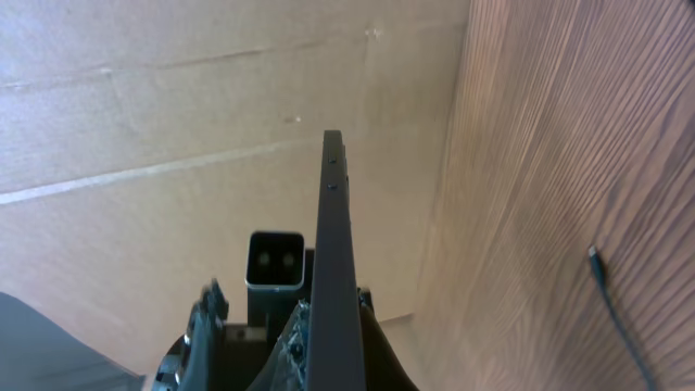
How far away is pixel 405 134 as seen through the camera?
1.744ft

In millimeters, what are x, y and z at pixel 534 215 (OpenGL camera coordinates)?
(206, -24, -379)

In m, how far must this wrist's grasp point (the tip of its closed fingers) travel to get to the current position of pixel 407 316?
0.99

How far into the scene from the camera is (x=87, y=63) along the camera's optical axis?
1.208 feet

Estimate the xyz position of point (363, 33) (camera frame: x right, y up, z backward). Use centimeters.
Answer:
(2.2, 18.8, -41.2)

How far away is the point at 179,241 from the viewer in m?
0.59

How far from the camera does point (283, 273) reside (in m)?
0.25

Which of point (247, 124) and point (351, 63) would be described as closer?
point (351, 63)

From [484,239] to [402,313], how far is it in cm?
55.8

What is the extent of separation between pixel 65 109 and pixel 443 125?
0.49 metres

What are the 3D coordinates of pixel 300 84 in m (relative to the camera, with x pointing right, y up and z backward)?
(-0.055, 0.137, -0.440)

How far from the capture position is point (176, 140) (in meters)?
0.46

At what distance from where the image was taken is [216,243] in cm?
61.3

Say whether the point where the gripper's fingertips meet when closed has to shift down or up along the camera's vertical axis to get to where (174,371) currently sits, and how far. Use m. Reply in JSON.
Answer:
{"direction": "down", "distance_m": 0.103}

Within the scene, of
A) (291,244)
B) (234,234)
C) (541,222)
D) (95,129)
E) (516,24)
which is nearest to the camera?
(291,244)

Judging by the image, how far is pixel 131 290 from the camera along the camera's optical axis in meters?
0.65

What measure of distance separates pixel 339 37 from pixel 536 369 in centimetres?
47.3

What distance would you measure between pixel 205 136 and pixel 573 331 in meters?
0.48

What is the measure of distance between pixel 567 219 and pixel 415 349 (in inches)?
32.55

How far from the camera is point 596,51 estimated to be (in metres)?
0.26

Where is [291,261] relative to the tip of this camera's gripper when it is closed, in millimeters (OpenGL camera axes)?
(-38, -14, -159)

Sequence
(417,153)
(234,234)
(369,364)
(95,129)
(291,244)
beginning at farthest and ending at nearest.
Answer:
(234,234), (417,153), (95,129), (291,244), (369,364)

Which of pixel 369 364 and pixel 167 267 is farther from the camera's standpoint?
pixel 167 267

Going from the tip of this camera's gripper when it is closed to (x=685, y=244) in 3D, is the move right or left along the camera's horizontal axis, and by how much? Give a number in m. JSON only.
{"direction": "right", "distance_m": 0.227}

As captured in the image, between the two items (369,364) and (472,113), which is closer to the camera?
(369,364)

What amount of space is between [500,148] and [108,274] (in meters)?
0.65

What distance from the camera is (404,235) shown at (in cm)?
71.8
